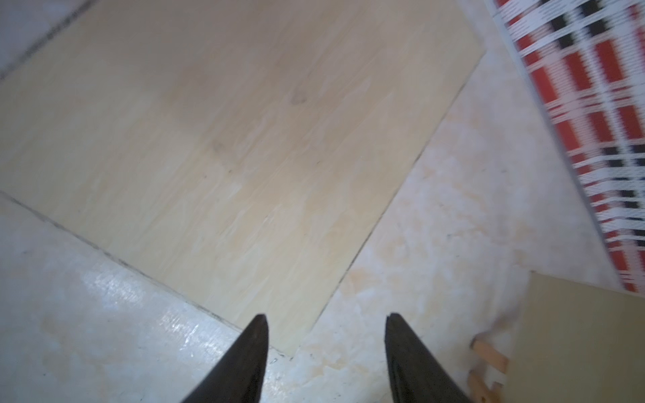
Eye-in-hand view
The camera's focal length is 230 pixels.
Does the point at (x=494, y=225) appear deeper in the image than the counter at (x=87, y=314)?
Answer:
Yes.
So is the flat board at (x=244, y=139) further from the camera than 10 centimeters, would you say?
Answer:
Yes.
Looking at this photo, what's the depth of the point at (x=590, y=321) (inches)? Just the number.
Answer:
9.1
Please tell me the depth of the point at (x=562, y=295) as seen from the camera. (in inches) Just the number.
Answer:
10.4
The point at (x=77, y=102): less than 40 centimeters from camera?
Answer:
Yes.
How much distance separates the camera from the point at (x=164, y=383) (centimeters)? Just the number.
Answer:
19.6
